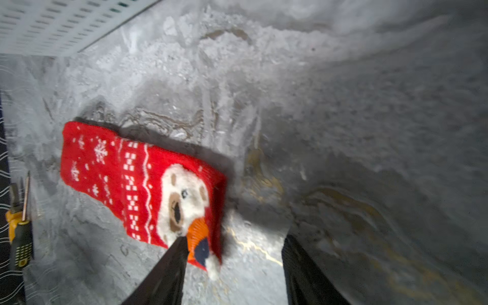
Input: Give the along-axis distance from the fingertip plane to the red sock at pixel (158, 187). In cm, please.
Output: 4.1
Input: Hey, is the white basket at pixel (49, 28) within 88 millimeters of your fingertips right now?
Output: Nope.
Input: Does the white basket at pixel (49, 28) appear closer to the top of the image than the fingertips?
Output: Yep.
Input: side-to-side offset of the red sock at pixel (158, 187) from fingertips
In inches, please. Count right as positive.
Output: -2.4
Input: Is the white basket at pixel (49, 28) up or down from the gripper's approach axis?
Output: up
